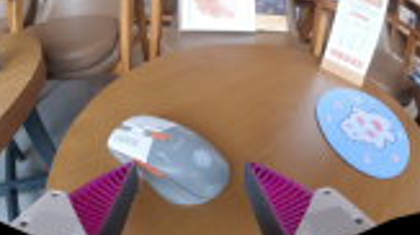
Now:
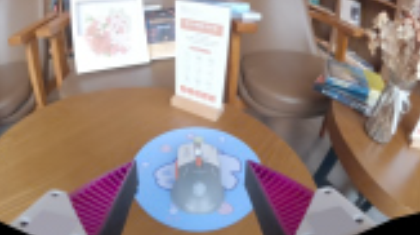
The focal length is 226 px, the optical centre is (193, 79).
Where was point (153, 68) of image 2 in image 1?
[257, 38]
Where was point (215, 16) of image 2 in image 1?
out of view
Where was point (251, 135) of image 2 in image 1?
[387, 102]
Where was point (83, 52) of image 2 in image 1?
[189, 9]
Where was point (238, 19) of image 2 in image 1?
hidden
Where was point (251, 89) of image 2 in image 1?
hidden
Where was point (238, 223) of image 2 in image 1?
[403, 169]
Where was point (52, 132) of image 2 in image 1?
[203, 78]
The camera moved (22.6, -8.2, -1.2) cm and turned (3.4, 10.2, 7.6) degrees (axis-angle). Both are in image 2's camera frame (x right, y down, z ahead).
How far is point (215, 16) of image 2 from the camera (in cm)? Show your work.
Same point in image 1: out of view, so can't triangulate
Depth: about 35.4 cm
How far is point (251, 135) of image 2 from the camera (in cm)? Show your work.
Same point in image 1: (387, 102)
Lens distortion: too large to triangulate
Depth: about 39.5 cm
